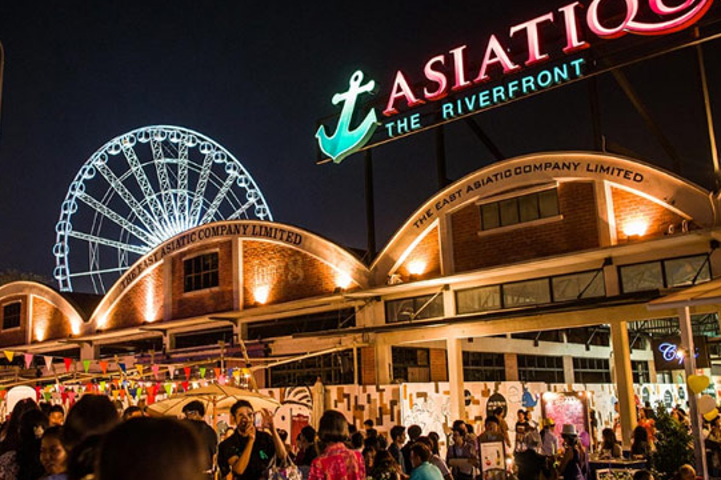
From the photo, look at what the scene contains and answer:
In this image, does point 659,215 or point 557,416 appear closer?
point 659,215

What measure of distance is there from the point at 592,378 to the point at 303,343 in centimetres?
1413

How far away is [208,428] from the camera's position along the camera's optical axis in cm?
863

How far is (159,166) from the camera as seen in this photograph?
2993cm

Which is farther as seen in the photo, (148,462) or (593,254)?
(593,254)

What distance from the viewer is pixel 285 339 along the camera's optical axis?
21.3 metres

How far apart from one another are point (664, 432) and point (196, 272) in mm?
16290

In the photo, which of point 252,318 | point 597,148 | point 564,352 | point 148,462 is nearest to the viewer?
point 148,462

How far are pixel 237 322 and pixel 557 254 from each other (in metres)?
10.9

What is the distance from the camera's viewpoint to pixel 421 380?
2244 cm

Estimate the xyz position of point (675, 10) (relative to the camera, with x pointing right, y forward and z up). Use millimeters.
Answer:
(6620, 15577, 4839)

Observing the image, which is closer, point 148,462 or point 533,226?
point 148,462

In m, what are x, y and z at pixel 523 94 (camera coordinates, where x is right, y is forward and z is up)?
(3.89, 17.69, 3.49)

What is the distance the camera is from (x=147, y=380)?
18264 mm

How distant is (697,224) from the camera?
1440 cm

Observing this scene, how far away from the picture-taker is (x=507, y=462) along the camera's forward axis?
45.4ft

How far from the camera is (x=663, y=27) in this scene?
1572 centimetres

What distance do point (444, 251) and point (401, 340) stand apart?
2.54 metres

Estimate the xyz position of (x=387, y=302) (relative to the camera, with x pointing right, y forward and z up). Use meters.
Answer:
(0.70, 19.34, -1.62)

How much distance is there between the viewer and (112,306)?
2715 centimetres

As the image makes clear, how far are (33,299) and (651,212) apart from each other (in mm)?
25372

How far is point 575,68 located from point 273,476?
12711mm

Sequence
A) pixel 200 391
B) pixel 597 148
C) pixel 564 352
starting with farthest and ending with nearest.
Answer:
pixel 564 352, pixel 597 148, pixel 200 391
